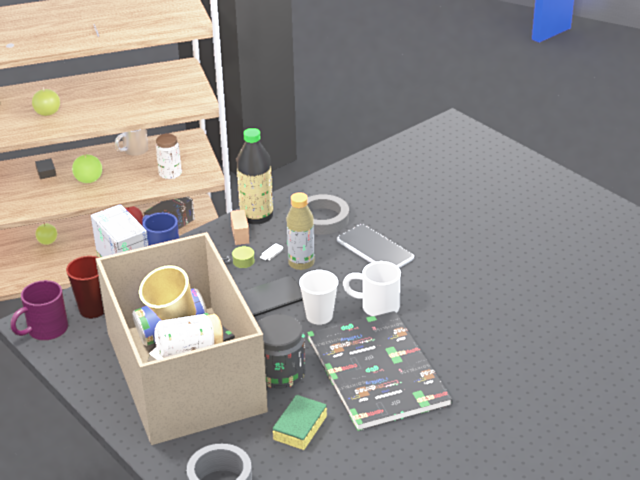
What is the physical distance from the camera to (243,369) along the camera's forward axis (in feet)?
6.352

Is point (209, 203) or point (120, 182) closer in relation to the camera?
point (120, 182)

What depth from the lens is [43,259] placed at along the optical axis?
342.8cm

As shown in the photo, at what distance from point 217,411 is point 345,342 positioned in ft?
0.932

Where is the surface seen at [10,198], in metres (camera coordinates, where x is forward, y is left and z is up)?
(3.267, 0.839, 0.113)

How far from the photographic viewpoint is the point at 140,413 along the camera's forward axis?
1990mm

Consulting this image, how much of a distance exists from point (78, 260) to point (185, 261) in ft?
0.683

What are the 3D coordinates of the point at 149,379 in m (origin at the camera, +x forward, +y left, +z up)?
(1.874, 0.265, -0.217)

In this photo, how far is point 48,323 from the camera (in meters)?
2.147

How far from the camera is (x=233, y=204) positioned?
3664 mm

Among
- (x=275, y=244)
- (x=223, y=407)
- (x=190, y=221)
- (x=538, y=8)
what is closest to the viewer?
(x=223, y=407)

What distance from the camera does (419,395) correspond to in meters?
2.015

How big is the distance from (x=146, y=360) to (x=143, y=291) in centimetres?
19.2

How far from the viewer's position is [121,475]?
277.7 cm

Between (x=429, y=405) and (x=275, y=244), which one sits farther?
(x=275, y=244)

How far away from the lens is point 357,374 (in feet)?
6.755

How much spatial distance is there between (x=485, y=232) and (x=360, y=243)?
0.255 meters
